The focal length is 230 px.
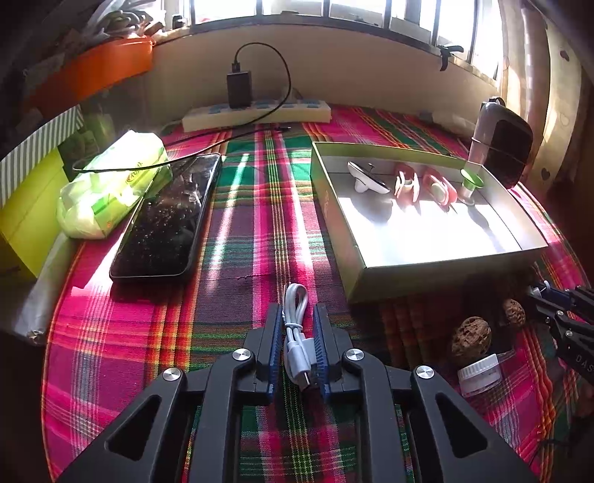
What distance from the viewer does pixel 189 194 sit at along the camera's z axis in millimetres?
183

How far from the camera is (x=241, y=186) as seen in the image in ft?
0.69

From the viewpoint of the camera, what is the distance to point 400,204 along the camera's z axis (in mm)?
198

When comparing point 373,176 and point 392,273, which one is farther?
point 373,176

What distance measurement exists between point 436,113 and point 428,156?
0.34 meters

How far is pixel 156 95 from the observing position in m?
0.34

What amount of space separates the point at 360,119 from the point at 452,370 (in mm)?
432

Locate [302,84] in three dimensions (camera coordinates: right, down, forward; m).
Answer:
(0.011, -0.364, 0.397)

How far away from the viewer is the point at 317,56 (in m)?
0.35

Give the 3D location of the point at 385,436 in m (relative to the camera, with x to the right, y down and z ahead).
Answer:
(0.023, 0.047, 0.041)

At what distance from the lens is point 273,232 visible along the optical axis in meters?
0.17

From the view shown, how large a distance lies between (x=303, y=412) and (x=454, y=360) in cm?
9.0

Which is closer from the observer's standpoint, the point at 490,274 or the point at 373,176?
the point at 490,274

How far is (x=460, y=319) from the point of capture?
125mm

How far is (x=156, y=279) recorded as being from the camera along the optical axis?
13.2cm

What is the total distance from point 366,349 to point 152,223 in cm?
18.2

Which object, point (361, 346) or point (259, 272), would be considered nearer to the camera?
point (361, 346)
